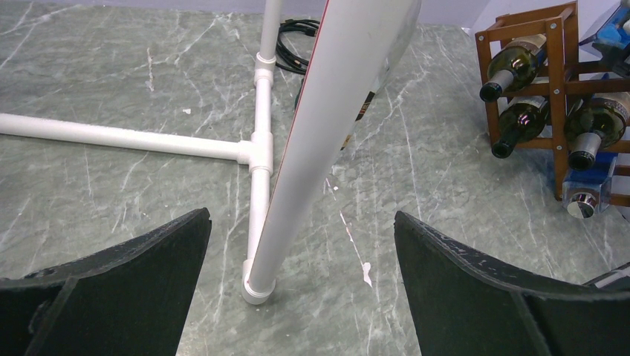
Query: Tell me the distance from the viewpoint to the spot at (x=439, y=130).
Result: 63.4 centimetres
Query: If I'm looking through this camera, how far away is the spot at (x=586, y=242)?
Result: 57.4 centimetres
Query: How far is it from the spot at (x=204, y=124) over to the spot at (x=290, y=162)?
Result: 37.9 centimetres
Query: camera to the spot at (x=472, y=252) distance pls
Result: 9.6 centimetres
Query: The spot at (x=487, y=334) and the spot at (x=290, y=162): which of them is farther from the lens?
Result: the spot at (x=290, y=162)
